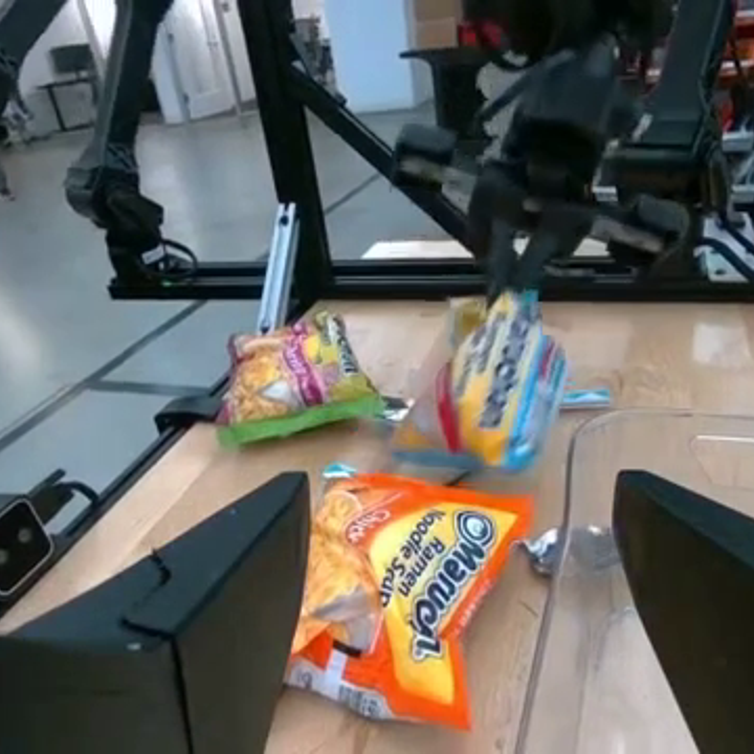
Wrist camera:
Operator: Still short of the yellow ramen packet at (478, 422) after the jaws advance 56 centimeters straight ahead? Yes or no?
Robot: no
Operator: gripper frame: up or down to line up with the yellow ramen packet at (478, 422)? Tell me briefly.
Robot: Go down.
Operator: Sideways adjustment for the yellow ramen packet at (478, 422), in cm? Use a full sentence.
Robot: The TCP must translate sideways to align with the yellow ramen packet at (478, 422), by 3.6 centimeters right.
